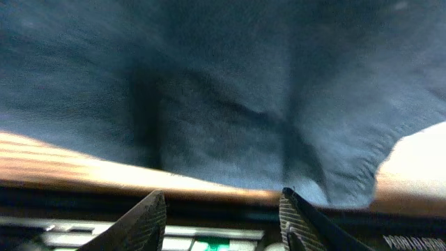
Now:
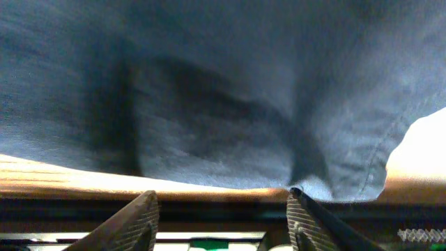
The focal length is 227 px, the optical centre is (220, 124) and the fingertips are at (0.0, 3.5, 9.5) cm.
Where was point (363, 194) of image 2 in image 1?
[355, 202]
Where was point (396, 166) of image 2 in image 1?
[386, 179]
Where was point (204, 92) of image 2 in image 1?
[223, 102]
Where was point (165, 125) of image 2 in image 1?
[189, 129]
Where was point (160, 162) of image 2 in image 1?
[182, 161]
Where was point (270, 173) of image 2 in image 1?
[275, 176]
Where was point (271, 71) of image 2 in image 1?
[280, 88]
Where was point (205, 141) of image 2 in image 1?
[222, 145]
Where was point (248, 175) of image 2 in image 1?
[256, 176]
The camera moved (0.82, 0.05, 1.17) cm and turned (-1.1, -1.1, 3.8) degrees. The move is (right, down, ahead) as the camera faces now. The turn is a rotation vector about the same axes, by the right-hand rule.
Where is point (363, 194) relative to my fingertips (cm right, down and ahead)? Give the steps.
In image 1: (355, 202)
Lens distortion: small
Corrected for the turn = (355, 202) rotated by (1.1, 1.1, -3.8) degrees = (365, 189)
Shift in y = 189 − 194 = -5 px, too small to triangulate
Depth by eye ≈ 11.0 cm
Right of the camera = (x − centre x) × depth ÷ focal length = (363 − 220) × 11.0 ÷ 227 = 6.9 cm
Down from the camera = (y − centre y) × depth ÷ focal length = (194 − 124) × 11.0 ÷ 227 = 3.4 cm
From the fingertips = (right, down, depth) − fingertips = (6.9, 3.4, 11.0) − (0.0, 3.5, 9.5) = (6.9, -0.1, 1.5) cm
Is that point where the fingertips would close? no
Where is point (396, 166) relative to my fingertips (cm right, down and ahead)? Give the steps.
In image 1: (386, 179)
Lens distortion: small
Corrected for the turn = (386, 179) rotated by (1.1, 1.1, -3.8) degrees = (395, 164)
Shift in y = 164 − 166 = -2 px, too small to triangulate
Depth by eye ≈ 12.4 cm
Right of the camera = (x − centre x) × depth ÷ focal length = (396 − 220) × 12.4 ÷ 227 = 9.6 cm
Down from the camera = (y − centre y) × depth ÷ focal length = (166 − 124) × 12.4 ÷ 227 = 2.3 cm
From the fingertips = (right, down, depth) − fingertips = (9.6, 2.3, 12.4) − (0.0, 3.5, 9.5) = (9.6, -1.2, 2.9) cm
Is that point where the fingertips would close? no
